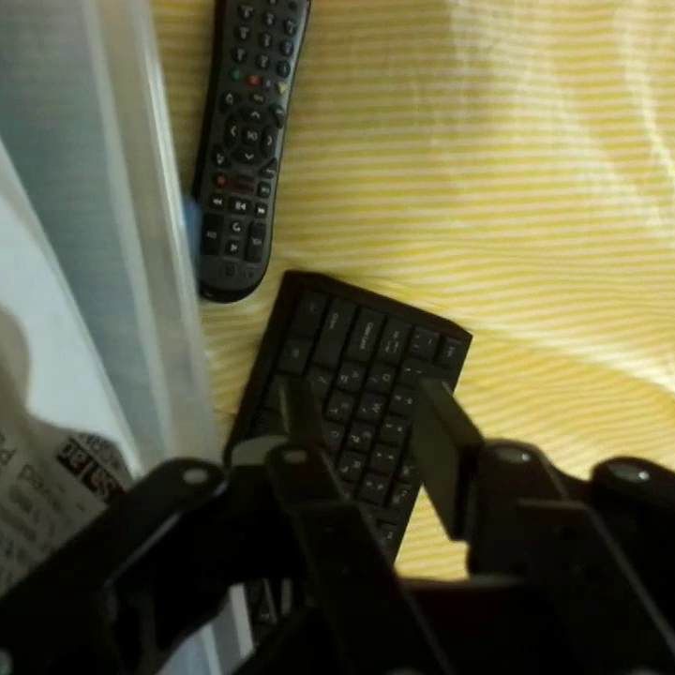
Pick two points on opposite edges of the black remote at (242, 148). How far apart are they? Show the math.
Real size: about 4.2 cm
Edges: (201, 143), (280, 153)
Size in the image = sqrt((280 - 201)^2 + (153 - 143)^2) = 80 px
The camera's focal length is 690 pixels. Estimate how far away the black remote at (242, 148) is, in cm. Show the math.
Depth = focal length * real size / size in the image = 690 * 4.2 / 80 = 36.2 cm
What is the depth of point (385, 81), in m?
0.39
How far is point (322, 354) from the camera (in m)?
0.41
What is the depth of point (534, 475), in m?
0.12
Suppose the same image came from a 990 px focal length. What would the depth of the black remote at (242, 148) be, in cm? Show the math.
Depth = focal length * real size / size in the image = 990 * 4.2 / 80 = 52.0 cm
